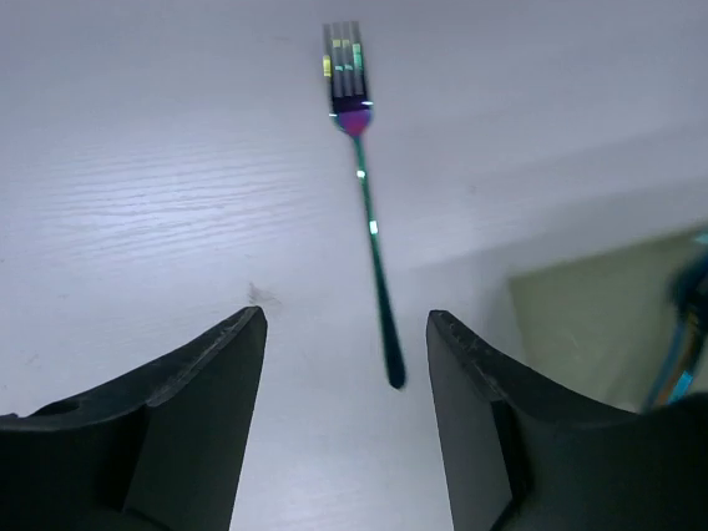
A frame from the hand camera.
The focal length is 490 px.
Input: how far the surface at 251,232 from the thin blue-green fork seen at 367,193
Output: 7.0 centimetres.
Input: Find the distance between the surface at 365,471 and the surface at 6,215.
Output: 25.1 centimetres.
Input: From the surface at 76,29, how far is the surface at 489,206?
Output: 25.6 centimetres.
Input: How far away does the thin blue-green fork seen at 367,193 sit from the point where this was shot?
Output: 28.3 centimetres.
